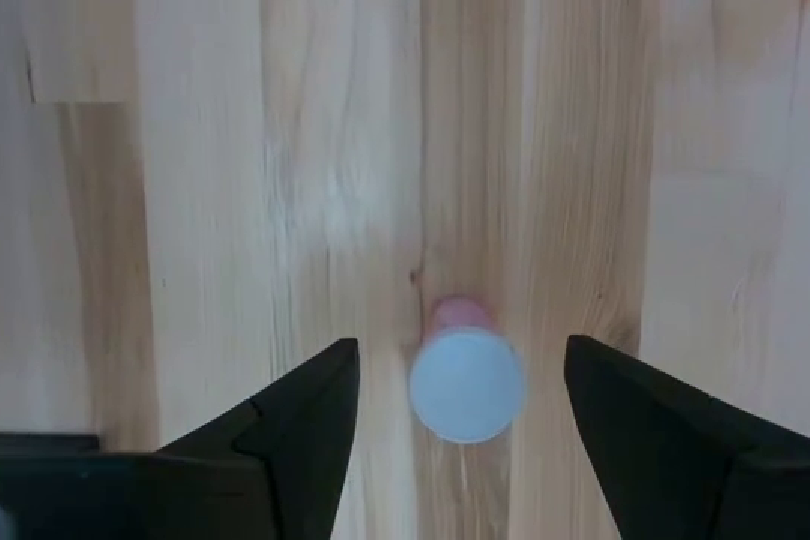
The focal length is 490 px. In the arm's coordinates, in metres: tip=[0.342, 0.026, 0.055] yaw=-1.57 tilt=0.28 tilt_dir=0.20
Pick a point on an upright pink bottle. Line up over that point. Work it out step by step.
Upright pink bottle: pixel (465, 381)
Going straight down, the gripper lands at: (462, 359)
Offset right in the picture ≈ 0.001 m
Offset up in the picture ≈ -0.005 m
Picture right, in the arm's axes = (cos(yaw), sin(yaw)) = (cos(-1.57), sin(-1.57)) = (0.001, -1.000)
Picture up, in the arm's axes = (-sin(yaw), cos(yaw)) = (1.000, 0.001)
Move = offset right × picture right + offset up × picture up = 0.001 × (0.001, -1.000) + (-0.005) × (1.000, 0.001) = (-0.005, -0.001) m
Goal = tip + move = (0.342, 0.026) + (-0.005, -0.001) = (0.337, 0.025) m
Length of the move = √((-0.005)² + (-0.001)²) = 0.005 m
Lined up already (within 0.02 m)? 0.005 < 0.02, so yes
